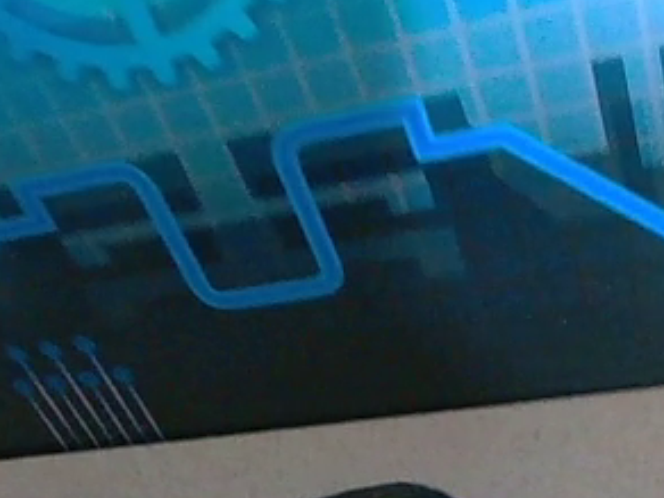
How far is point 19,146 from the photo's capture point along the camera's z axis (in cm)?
69.0

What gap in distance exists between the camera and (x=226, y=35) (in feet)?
1.952

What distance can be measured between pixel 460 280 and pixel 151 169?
0.246 m

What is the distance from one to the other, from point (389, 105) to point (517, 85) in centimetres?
8.7

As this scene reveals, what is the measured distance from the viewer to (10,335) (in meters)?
0.823

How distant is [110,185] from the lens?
693 mm

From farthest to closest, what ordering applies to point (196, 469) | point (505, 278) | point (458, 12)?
1. point (196, 469)
2. point (505, 278)
3. point (458, 12)

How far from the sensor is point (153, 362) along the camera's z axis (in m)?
0.806

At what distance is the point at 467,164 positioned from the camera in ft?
2.016

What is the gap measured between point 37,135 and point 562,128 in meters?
0.383

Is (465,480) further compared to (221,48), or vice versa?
(465,480)

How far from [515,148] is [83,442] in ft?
1.759

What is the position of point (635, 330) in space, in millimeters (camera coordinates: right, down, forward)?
(235, 63, 672)

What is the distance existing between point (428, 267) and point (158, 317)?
0.243 m

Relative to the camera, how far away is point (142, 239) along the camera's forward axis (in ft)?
2.364

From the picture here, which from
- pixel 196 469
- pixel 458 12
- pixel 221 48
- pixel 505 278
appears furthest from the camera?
pixel 196 469

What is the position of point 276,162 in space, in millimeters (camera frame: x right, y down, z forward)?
(-39, -63, 648)

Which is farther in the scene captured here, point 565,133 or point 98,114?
point 98,114

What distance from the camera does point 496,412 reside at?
2.429 feet

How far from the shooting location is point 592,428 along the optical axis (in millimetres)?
691

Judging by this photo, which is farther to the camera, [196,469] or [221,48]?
[196,469]

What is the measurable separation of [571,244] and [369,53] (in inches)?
7.98

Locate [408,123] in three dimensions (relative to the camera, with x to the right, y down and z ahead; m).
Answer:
(0.053, -0.085, 0.605)
